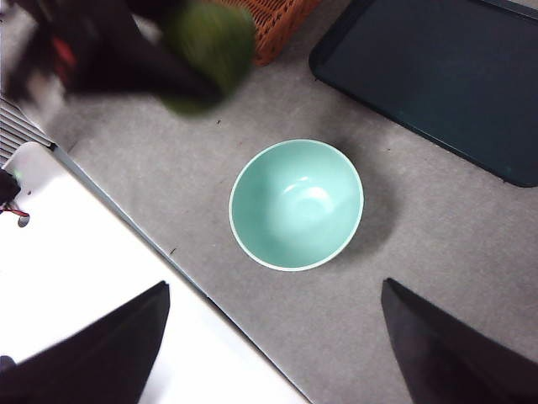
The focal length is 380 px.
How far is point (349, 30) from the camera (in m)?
0.430
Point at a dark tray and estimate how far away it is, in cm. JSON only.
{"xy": [447, 67], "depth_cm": 38.0}
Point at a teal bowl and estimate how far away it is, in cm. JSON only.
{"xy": [298, 198], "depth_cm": 38.0}
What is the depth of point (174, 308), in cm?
39.1
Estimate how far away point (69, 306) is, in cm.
43.0
